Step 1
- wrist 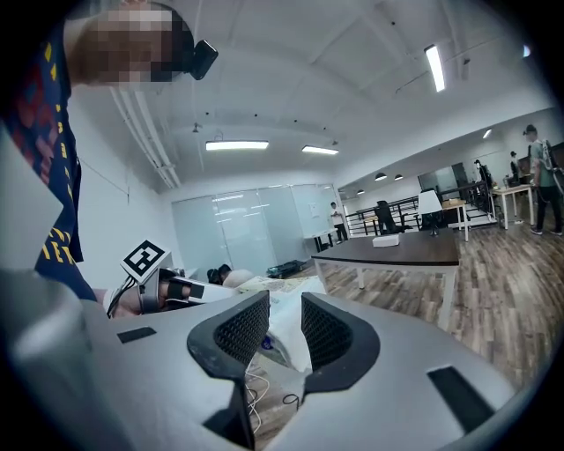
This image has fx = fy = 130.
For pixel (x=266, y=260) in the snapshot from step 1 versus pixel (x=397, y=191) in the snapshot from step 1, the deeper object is pixel (x=397, y=191) in the snapshot from step 1.
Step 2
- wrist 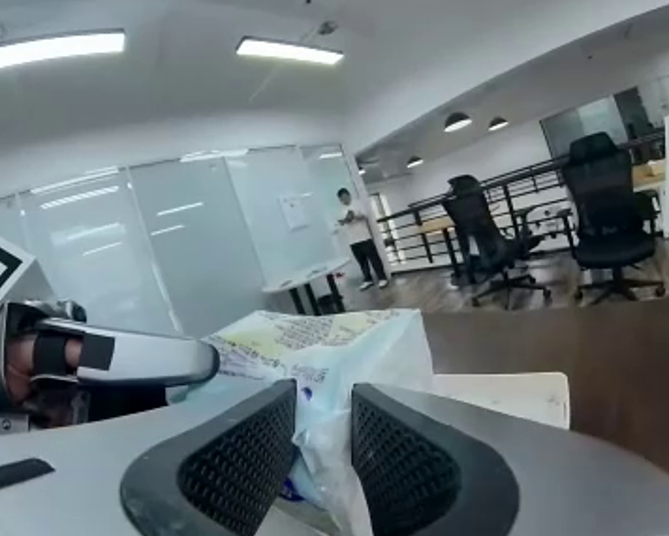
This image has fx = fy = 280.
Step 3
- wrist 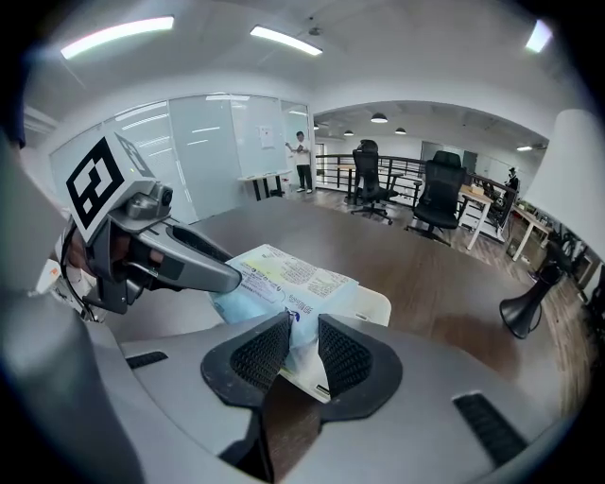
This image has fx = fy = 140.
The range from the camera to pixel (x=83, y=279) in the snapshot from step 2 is 200 centimetres.
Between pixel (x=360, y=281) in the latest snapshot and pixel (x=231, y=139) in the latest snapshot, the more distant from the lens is pixel (x=231, y=139) in the latest snapshot.
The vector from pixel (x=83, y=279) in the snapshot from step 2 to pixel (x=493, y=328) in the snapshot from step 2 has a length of 292 centimetres.
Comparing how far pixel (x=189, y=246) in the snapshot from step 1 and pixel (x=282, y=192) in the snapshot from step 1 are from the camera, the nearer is pixel (x=189, y=246) in the snapshot from step 1.
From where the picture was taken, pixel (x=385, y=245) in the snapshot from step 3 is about 34 centimetres away.
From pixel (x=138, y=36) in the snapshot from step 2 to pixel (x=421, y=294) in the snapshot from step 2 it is 413 centimetres.
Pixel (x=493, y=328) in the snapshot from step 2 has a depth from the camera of 66 centimetres.
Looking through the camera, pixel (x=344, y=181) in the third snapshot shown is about 385 centimetres away.
